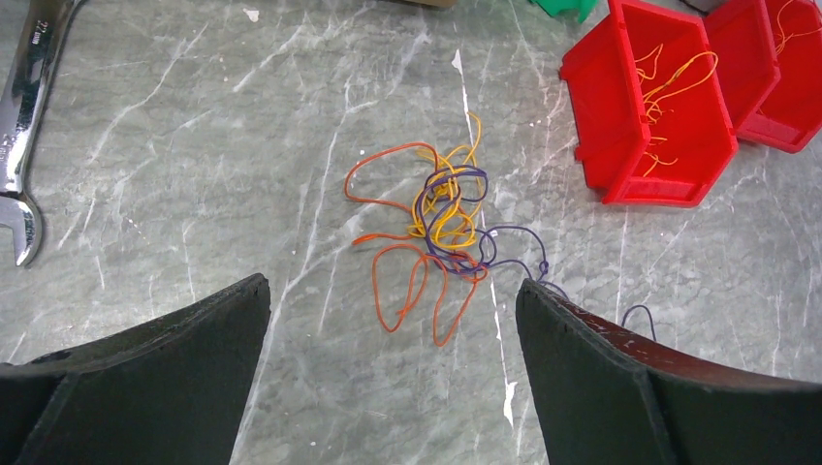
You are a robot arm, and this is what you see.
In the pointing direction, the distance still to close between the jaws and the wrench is 17.3 centimeters.
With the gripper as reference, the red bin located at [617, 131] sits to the right.
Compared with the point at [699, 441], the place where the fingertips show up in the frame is higher.
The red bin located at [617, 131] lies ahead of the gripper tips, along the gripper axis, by 21.8 centimeters.
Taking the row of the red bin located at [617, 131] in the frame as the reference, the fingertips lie below it.
